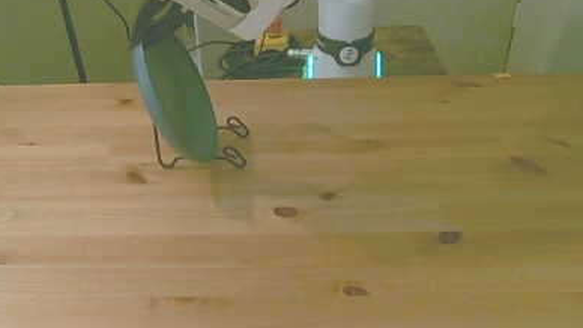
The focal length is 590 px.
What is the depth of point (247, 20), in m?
0.641
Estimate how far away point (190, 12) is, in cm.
63.9
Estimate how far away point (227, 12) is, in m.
0.632
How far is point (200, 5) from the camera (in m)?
0.623
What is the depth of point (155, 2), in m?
0.626
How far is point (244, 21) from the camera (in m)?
0.642
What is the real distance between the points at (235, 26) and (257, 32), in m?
0.026
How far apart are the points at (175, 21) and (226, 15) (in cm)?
5.8
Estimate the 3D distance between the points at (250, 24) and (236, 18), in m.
0.017
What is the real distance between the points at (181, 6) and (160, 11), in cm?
2.4
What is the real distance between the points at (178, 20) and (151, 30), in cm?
3.6
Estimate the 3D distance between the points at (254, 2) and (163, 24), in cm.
10.6
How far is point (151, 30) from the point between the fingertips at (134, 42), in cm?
3.6
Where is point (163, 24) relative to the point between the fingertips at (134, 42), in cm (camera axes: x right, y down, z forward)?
3.9, -1.5, -3.4
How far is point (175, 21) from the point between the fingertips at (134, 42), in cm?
6.6
